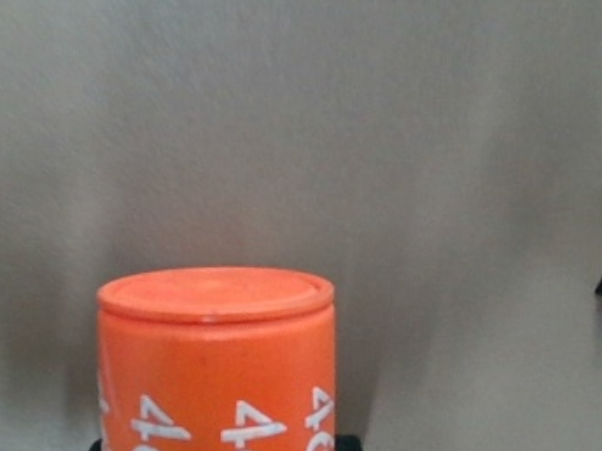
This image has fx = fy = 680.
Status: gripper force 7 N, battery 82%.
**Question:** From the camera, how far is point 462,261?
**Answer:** approximately 16.6 cm

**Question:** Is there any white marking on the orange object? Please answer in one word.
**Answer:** Yes

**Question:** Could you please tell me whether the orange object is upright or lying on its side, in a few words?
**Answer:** It is upright.

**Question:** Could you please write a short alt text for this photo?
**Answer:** An orange cylindrical object with white markings stands in front of a plain grey surface.

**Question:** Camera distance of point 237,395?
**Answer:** approximately 11.7 cm

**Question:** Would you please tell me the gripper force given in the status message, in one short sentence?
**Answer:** The gripper force is 7 N.

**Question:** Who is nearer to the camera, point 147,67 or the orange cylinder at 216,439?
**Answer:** the orange cylinder at 216,439

